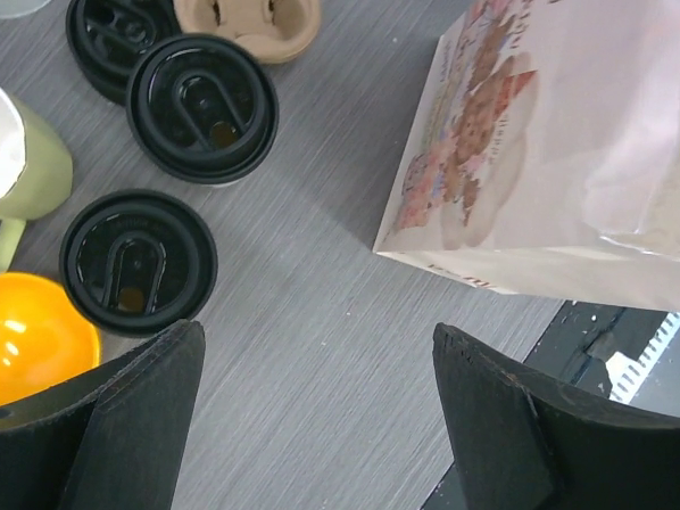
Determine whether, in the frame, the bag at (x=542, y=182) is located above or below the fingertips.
above
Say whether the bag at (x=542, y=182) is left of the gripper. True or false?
false
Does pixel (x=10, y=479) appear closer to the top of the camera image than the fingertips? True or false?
false
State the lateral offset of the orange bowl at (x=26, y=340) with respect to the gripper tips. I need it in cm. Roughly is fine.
22 cm left
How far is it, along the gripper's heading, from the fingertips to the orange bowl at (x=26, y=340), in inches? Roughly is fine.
4 in
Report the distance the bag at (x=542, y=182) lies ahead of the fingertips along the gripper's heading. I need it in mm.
67 mm
